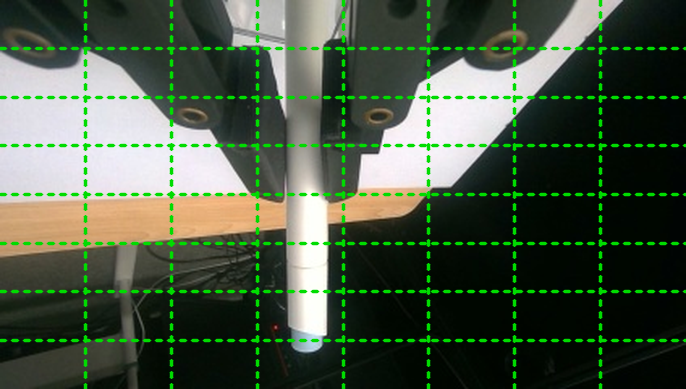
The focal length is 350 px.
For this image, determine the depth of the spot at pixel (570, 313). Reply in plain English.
The distance between the lens and the spot at pixel (570, 313) is 869 mm.
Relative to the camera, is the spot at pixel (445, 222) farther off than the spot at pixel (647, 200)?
Yep
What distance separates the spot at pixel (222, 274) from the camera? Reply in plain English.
The spot at pixel (222, 274) appears at a camera distance of 1878 mm.
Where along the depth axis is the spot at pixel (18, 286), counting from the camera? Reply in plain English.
The estimated depth of the spot at pixel (18, 286) from the camera is 1310 mm.
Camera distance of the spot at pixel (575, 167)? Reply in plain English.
Relative to the camera, the spot at pixel (575, 167) sits at a depth of 822 mm.
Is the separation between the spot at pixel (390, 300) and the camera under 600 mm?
Nope
